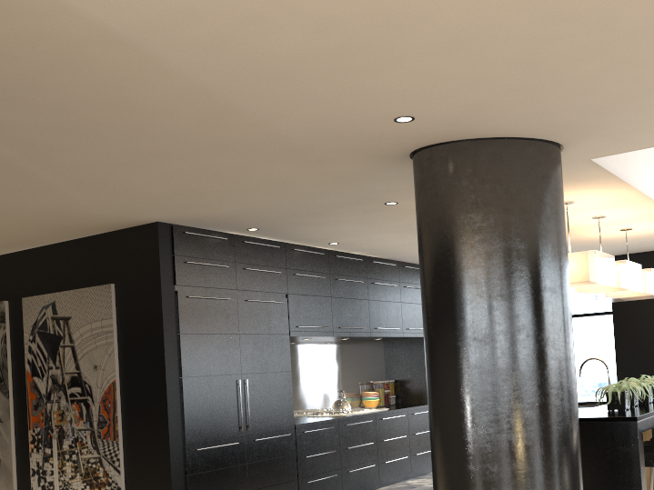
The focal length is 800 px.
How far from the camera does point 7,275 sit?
23.9 feet

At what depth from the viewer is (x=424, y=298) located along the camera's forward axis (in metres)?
4.57

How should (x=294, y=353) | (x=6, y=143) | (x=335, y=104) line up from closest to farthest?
(x=335, y=104), (x=6, y=143), (x=294, y=353)

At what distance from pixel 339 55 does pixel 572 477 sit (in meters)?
2.66

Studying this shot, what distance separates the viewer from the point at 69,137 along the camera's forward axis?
4092mm

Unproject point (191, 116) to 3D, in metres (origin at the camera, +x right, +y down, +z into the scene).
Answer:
(-0.63, -0.59, 3.88)

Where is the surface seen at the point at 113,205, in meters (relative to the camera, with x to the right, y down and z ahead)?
(-1.47, -0.27, 5.63)

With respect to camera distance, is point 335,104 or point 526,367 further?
point 526,367

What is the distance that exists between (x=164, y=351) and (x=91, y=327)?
0.82 metres

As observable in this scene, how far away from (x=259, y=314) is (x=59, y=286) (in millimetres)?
1704

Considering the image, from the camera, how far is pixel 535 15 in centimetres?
298

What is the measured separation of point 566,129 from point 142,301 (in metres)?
3.47

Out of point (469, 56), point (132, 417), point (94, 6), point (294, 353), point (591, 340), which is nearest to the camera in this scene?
point (94, 6)

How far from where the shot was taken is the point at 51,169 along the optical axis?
15.2ft

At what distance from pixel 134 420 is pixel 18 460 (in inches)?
60.9

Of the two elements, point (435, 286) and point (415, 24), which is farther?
point (435, 286)

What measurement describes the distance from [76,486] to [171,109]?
401 centimetres

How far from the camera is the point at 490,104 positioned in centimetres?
393

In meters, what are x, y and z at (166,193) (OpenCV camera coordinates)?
(-1.05, -0.33, 5.37)

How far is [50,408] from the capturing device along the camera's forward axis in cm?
676

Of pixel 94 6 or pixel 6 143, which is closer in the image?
pixel 94 6

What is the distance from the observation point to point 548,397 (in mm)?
4340

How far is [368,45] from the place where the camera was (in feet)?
10.4
